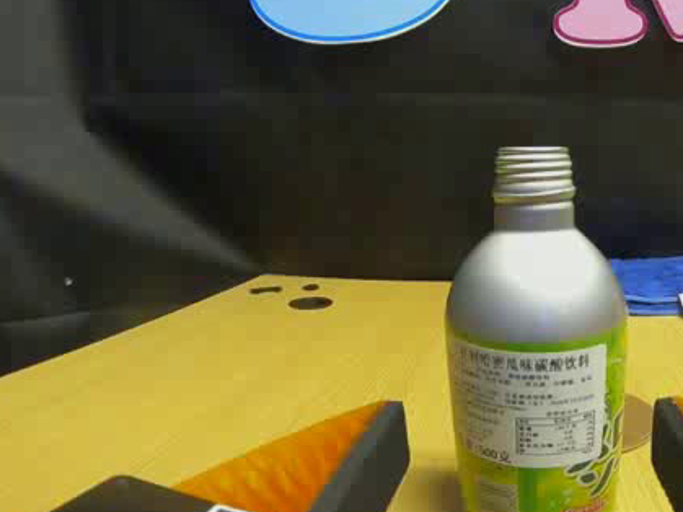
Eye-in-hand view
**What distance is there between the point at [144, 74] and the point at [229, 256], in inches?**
They're about 11.1 inches apart.

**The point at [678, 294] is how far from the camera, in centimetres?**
It's 42.6 centimetres away.

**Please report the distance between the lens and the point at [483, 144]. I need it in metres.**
About 0.531 metres.

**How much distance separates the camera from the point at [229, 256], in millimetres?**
Around 667 millimetres.

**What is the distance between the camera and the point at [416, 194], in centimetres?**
The depth is 57.4 centimetres.

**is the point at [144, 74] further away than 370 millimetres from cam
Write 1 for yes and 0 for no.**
1

